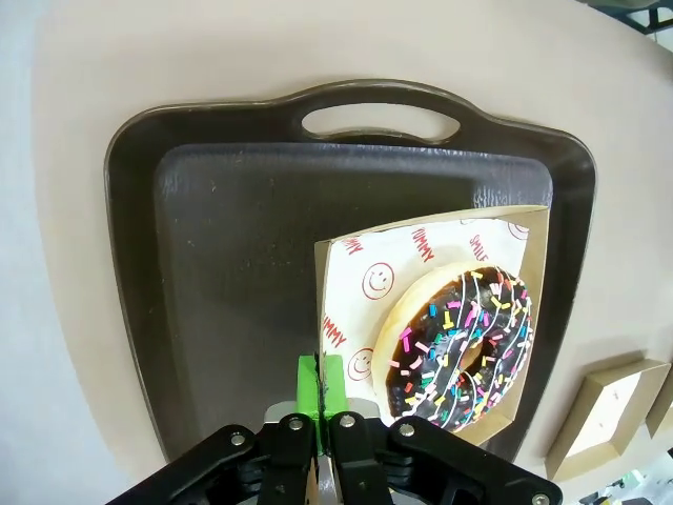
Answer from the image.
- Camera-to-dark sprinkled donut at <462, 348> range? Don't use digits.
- Six inches.
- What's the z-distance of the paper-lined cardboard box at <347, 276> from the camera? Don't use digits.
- Six inches.
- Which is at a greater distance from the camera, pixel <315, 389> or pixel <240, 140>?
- Pixel <240, 140>.
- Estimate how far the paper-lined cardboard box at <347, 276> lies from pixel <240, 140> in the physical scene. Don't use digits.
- Four inches.
